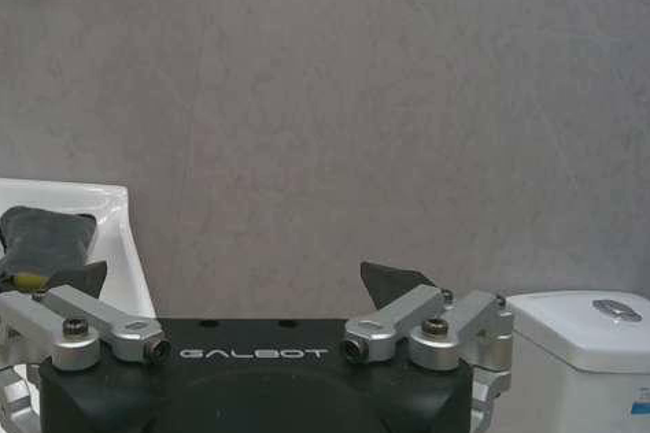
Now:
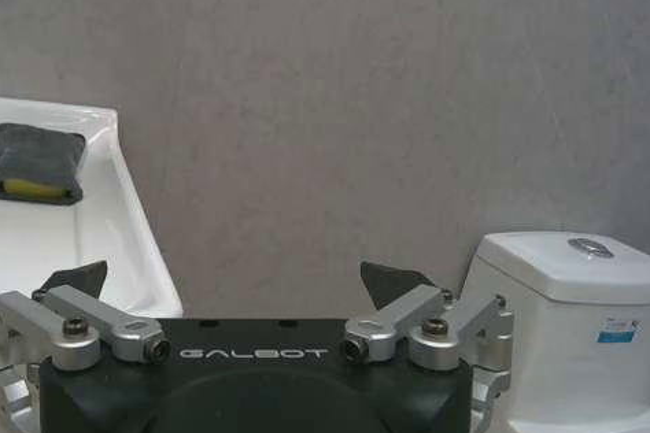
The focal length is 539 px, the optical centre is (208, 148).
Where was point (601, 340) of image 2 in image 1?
[634, 411]
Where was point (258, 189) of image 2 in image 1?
[270, 259]
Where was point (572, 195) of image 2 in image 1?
[593, 253]
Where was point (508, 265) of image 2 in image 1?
[530, 330]
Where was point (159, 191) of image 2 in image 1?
[171, 264]
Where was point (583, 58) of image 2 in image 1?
[596, 115]
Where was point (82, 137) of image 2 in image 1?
[93, 218]
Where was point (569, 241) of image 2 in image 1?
[594, 303]
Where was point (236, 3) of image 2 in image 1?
[244, 77]
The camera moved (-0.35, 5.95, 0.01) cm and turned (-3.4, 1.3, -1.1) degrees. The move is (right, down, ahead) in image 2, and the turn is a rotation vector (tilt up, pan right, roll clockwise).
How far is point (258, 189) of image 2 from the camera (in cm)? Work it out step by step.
In image 1: (270, 259)
Lens distortion: small
With the camera's turn undone = (270, 259) rotated by (3.4, -1.3, 1.1) degrees = (255, 227)
Parallax in y = 227 − 189 = 38 px
Pixels from centre = 227 − 148 = 79 px
Depth = (focal length × move down − pixels from centre × move ahead) / parallax = (539 × 5.95 − 79 × 0.01) / 38 = (3207.05 − 0.79) / 38 = 3206.26 / 38 = 84.4 cm
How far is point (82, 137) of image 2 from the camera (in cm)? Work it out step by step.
In image 1: (93, 218)
Lens distortion: small
With the camera's turn undone = (93, 218) rotated by (3.4, -1.3, 1.1) degrees = (80, 184)
Parallax in y = 184 − 137 = 47 px
Pixels from centre = 184 − 148 = 36 px
Depth = (focal length × move down − pixels from centre × move ahead) / parallax = (539 × 5.95 − 36 × 0.01) / 47 = (3207.05 − 0.36) / 47 = 3206.69 / 47 = 68.2 cm
